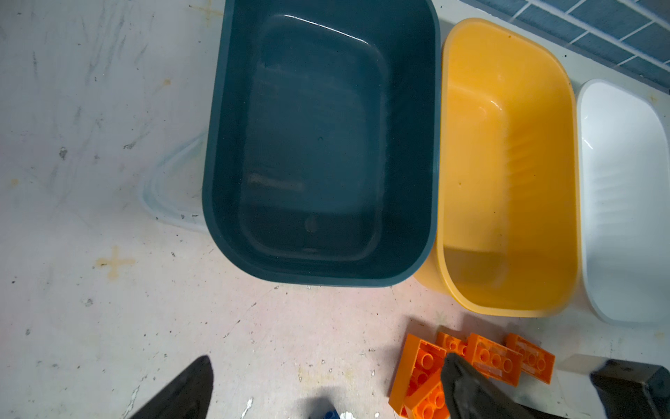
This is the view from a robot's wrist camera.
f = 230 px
the orange lego at (538,360) approach depth from the fingertips: 111 mm
EE-frame delta to the dark teal container at (319,185): left 4 mm, then up 20 mm, then forward 155 mm
the yellow container at (503,259) forward offset from the fingertips along the gripper's pointing direction: 165 mm
L/R of the orange lego at (538,360) w.r.t. gripper: right
